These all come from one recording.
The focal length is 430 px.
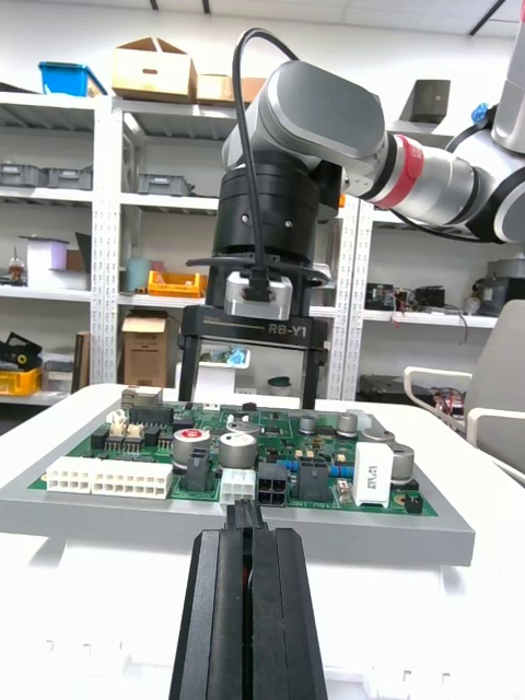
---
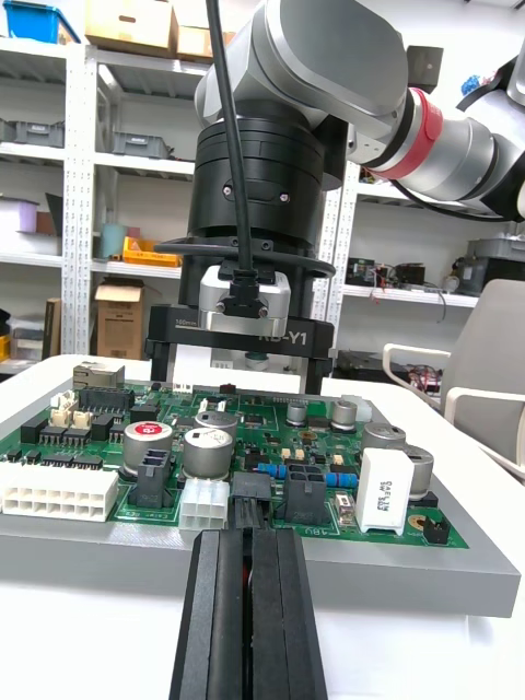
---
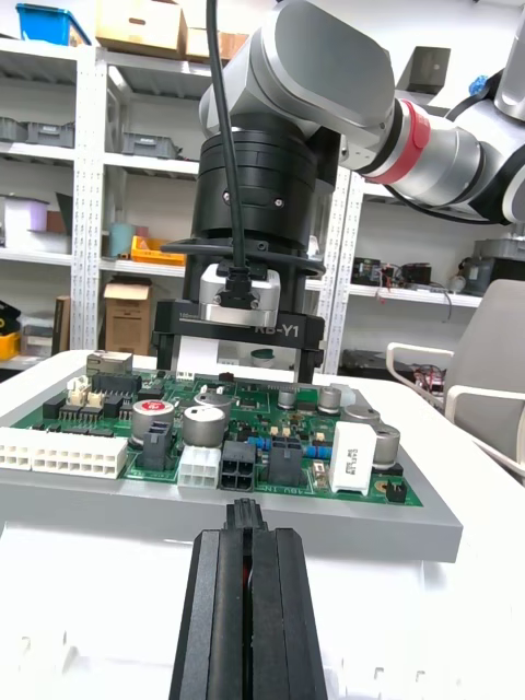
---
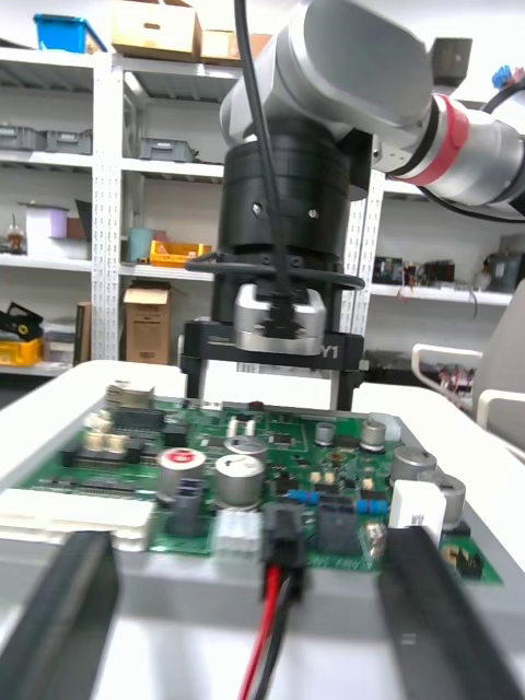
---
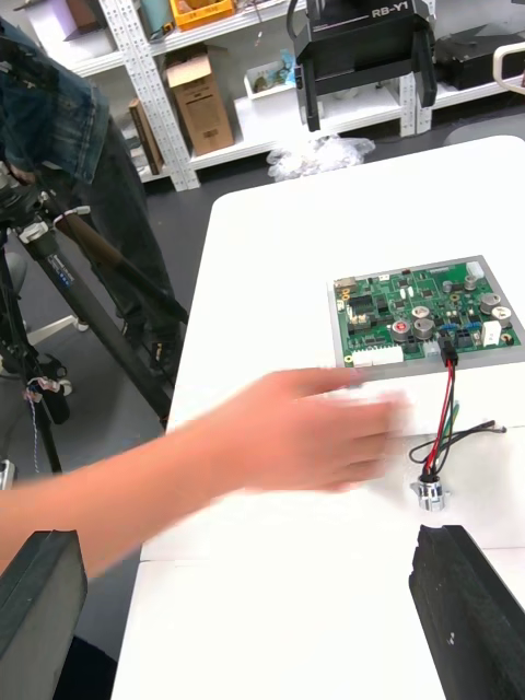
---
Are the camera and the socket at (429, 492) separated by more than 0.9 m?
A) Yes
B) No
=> B)
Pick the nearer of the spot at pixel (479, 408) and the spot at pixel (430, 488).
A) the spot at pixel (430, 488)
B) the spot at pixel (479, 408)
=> A)
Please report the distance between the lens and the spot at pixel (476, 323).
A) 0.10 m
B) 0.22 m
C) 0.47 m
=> C)
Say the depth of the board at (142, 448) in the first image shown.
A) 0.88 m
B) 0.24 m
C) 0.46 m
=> B)
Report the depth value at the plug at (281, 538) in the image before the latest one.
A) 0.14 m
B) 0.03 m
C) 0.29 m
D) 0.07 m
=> A)
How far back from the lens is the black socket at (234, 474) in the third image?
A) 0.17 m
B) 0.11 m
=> A)
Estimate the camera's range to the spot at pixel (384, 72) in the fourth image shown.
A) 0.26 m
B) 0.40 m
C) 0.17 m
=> A)
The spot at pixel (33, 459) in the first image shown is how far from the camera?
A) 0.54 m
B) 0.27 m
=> A)
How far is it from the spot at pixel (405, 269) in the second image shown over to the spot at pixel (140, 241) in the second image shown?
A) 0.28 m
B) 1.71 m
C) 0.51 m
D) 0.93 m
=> B)
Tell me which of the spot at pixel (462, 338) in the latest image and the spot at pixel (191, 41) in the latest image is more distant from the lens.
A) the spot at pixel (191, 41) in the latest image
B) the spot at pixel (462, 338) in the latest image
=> A)
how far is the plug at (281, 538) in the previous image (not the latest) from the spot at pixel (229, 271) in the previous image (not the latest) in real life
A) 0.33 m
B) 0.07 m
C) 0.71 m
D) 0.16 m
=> D)
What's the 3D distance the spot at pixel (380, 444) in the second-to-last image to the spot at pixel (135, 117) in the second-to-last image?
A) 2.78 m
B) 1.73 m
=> A)
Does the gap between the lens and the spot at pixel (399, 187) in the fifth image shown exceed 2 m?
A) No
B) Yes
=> A)
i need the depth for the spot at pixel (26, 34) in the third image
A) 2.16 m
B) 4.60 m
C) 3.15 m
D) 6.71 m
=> A)
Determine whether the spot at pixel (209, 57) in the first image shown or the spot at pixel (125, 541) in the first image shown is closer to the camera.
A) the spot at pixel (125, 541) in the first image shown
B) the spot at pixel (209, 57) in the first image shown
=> A)
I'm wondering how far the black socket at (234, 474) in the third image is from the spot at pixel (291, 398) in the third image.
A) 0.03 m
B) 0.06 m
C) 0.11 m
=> C)
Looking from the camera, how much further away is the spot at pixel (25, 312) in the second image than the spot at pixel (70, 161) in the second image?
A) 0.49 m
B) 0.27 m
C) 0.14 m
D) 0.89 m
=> A)
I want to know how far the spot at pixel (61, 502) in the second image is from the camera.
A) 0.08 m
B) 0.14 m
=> B)
